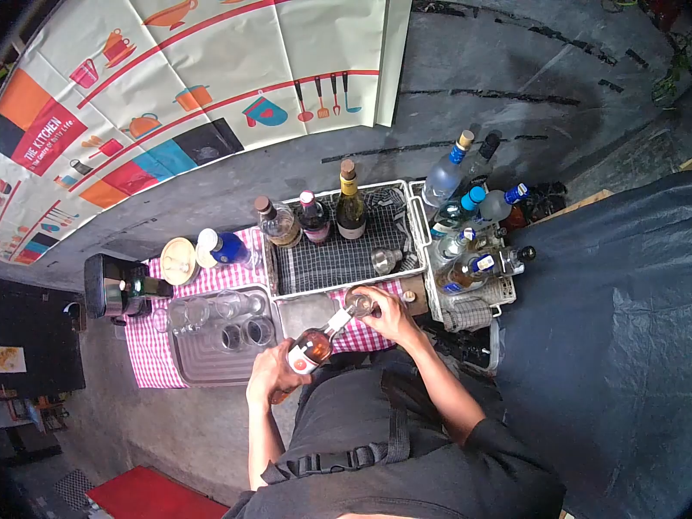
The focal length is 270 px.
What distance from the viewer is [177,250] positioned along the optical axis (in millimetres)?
768

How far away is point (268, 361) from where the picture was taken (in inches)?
18.81

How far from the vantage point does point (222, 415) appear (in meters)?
1.39

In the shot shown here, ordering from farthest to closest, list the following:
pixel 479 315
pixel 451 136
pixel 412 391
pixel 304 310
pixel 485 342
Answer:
pixel 485 342, pixel 304 310, pixel 479 315, pixel 451 136, pixel 412 391

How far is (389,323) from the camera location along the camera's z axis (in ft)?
1.61

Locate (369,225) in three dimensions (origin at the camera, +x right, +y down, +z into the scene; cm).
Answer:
(6.8, -9.8, 75.6)

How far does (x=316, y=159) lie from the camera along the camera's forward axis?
55.6 cm

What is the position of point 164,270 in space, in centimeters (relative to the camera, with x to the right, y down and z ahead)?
(-61.7, 3.7, 75.2)

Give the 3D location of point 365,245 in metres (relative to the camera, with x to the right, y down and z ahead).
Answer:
(0.056, -0.039, 0.743)

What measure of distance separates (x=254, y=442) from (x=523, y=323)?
789 mm

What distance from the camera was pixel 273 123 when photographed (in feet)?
1.32

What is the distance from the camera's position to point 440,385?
0.42 m

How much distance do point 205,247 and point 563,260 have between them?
2.877ft

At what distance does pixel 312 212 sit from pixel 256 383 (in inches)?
14.04

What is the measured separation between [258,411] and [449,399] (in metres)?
0.35

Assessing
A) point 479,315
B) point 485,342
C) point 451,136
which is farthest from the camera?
point 485,342

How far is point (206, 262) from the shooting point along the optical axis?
748mm

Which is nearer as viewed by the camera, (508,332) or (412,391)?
(412,391)

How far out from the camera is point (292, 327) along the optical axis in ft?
2.33

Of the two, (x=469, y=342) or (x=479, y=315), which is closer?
(x=479, y=315)

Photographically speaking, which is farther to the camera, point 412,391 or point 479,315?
point 479,315

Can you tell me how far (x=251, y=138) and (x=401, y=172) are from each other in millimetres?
417

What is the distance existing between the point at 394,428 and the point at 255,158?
527mm
